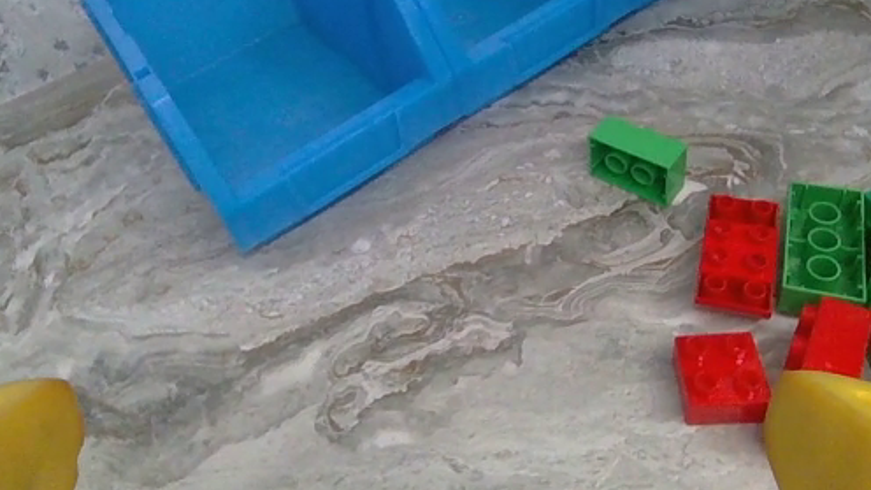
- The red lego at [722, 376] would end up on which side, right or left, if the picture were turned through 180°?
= left
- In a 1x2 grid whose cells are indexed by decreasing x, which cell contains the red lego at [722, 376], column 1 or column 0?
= column 0
